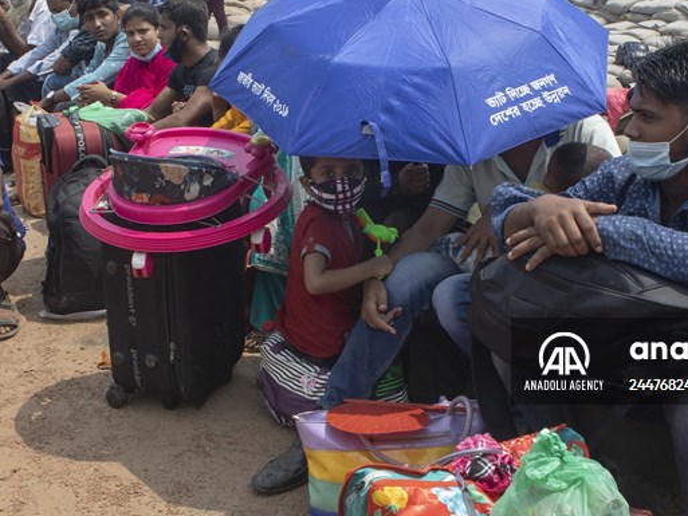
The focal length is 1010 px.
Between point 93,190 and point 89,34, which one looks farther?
point 89,34

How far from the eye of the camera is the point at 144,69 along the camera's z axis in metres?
5.72

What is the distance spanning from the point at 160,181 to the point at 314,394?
3.02 feet

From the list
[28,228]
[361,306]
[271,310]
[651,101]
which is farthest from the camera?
[28,228]

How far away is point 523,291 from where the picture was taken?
253cm

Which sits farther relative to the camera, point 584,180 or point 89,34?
point 89,34

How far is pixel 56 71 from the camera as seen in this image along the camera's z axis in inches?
262

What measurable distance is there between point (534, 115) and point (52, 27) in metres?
5.11

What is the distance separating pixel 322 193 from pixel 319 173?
8 cm

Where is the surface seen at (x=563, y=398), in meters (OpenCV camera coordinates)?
(0.59, 0.38, 2.70)

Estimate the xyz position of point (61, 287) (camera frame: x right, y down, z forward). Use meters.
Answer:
(-1.26, 0.13, 4.60)

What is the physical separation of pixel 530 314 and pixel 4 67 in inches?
239

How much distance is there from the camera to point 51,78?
6651 millimetres

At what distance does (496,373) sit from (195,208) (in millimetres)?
1235

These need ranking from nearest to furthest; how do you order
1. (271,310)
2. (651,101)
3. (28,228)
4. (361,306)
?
(651,101), (361,306), (271,310), (28,228)

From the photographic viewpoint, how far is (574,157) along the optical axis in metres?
3.17

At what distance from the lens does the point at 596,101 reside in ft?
10.8

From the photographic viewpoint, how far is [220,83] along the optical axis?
3.65m

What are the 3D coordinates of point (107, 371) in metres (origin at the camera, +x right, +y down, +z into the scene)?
(-0.94, 0.46, 4.14)

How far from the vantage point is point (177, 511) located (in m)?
3.21

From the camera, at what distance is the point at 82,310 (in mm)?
4654

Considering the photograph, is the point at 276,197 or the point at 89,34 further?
the point at 89,34

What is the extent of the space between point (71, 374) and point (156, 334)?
27.0 inches
